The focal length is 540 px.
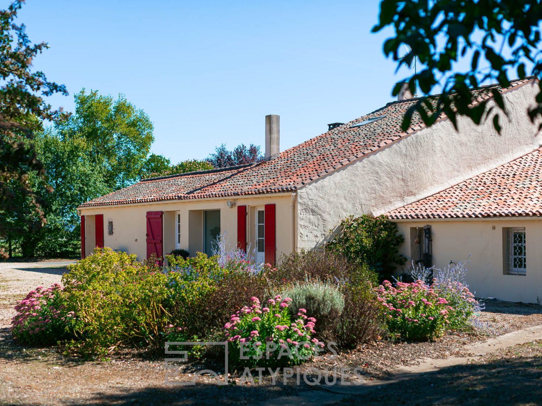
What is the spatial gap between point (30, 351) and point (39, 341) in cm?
49

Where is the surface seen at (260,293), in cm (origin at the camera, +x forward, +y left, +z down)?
(755, 15, 127)

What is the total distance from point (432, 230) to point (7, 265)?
2037cm

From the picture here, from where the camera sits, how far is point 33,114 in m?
6.80

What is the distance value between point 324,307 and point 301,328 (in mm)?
757

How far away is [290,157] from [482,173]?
20.8ft

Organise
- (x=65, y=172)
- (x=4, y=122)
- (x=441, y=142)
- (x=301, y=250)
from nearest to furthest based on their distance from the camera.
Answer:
(x=4, y=122) < (x=301, y=250) < (x=441, y=142) < (x=65, y=172)

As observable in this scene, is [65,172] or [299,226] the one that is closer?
[299,226]

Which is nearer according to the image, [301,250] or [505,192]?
[301,250]

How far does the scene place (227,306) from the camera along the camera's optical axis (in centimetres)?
711

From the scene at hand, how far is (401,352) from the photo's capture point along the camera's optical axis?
7288 mm

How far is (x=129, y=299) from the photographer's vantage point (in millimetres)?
7242

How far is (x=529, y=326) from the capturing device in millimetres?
9440

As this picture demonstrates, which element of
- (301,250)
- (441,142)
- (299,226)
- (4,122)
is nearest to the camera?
(4,122)

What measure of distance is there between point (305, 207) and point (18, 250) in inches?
965

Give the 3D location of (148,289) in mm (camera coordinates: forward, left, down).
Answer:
(7257, 1650, 1168)

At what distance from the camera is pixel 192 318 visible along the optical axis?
712 centimetres

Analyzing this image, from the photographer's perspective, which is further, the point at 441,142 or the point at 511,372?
the point at 441,142

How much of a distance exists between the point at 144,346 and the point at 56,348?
53.2 inches

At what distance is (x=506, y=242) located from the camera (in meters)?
13.2

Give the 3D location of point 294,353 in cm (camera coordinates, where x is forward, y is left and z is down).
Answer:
(631, -27, 177)

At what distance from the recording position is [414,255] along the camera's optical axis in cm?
1518

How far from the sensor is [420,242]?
49.5 ft
